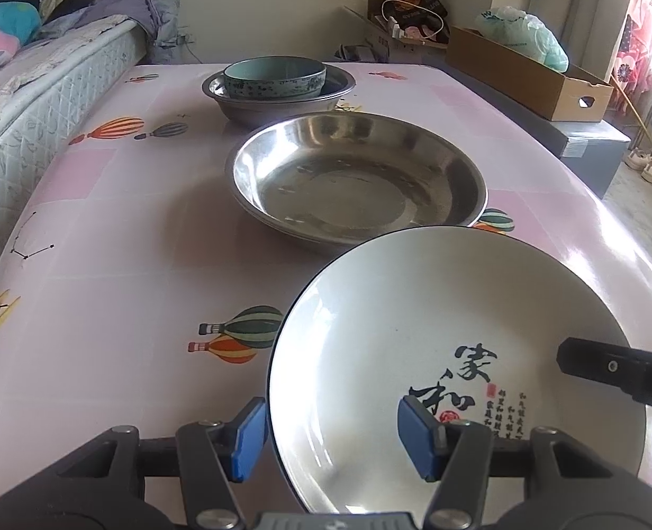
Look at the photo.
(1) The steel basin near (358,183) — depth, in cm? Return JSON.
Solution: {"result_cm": 33.3}
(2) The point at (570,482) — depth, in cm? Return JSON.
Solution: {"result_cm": 5.8}
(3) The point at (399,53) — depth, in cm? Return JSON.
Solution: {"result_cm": 147.5}
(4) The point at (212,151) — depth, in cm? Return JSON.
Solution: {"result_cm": 37.4}
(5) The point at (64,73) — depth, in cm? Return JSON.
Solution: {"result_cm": 74.6}
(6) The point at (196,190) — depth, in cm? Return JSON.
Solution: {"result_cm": 32.3}
